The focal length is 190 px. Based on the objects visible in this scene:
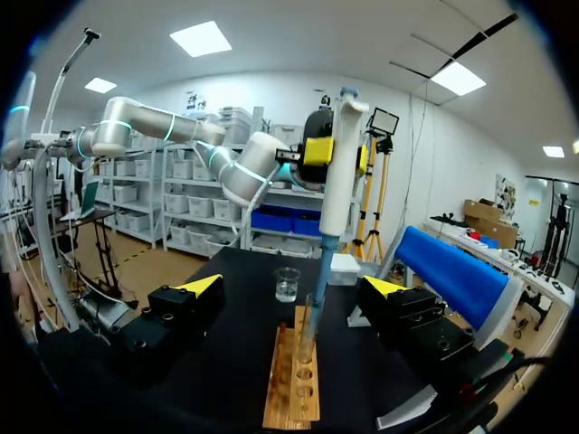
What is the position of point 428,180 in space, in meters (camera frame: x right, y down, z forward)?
(1.980, -0.455, 2.275)

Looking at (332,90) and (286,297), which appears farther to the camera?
(332,90)

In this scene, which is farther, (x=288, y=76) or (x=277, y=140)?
(x=288, y=76)

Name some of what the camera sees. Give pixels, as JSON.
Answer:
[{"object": "clear test tube", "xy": [308, 339]}]

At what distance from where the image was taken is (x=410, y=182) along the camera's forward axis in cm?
227.3

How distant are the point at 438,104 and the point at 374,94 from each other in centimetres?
119.4

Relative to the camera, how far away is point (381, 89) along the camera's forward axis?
2107 mm

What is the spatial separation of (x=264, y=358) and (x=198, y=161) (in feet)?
6.957

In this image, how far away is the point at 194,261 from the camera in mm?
2016

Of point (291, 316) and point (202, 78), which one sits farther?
point (202, 78)

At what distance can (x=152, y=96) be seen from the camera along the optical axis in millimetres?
2256

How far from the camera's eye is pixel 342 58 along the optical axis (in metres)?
1.690

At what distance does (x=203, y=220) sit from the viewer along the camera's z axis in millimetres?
2001

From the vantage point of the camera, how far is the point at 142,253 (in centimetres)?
186.7

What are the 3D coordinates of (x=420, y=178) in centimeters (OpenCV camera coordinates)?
(181.8, -47.1, 228.2)

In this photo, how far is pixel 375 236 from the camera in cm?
200.9

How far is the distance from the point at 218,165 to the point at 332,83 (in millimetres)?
2434

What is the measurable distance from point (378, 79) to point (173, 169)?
2.957 meters
